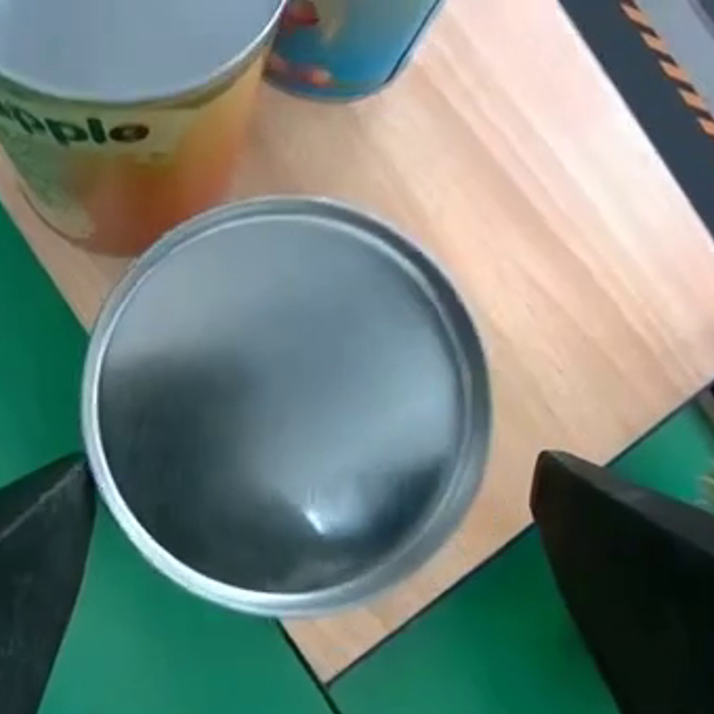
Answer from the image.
pineapple can position in the image:
x=106, y=95
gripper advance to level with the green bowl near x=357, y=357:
no green bowl in view
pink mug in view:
no
